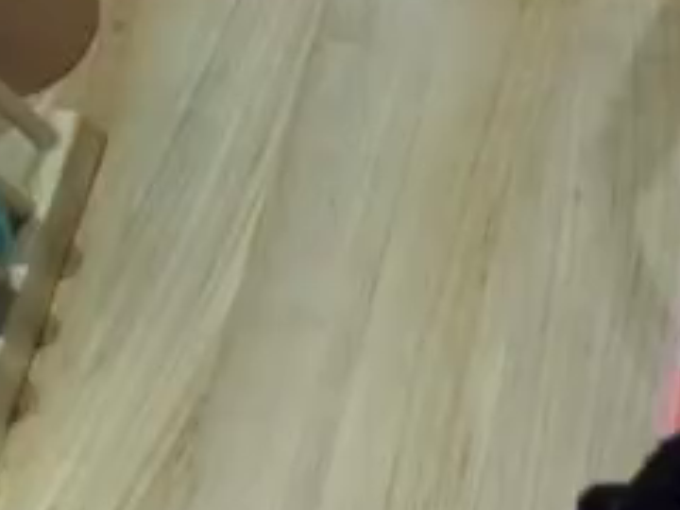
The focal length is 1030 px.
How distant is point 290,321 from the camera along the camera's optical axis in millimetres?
332

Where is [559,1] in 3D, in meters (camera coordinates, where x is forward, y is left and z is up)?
(0.352, -0.075, 0.086)

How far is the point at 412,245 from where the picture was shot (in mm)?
329

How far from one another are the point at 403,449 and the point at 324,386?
33mm

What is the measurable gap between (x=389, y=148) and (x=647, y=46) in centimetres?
9.1

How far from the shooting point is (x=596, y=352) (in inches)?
11.50

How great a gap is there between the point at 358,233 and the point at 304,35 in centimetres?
8.4

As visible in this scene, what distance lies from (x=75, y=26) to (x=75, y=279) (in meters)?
0.10

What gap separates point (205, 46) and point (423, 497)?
0.19 meters

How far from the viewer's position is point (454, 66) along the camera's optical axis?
35.4 centimetres

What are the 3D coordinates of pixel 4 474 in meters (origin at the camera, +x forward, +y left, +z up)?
(0.341, 0.101, -0.069)

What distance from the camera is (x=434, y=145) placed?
34.3cm

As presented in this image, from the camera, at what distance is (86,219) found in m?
0.38

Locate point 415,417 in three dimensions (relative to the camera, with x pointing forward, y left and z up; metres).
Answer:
(0.303, -0.022, -0.048)

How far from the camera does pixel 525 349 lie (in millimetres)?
300

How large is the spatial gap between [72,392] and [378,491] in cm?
10.8

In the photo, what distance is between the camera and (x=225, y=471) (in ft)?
1.04

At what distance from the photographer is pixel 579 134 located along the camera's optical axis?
327mm
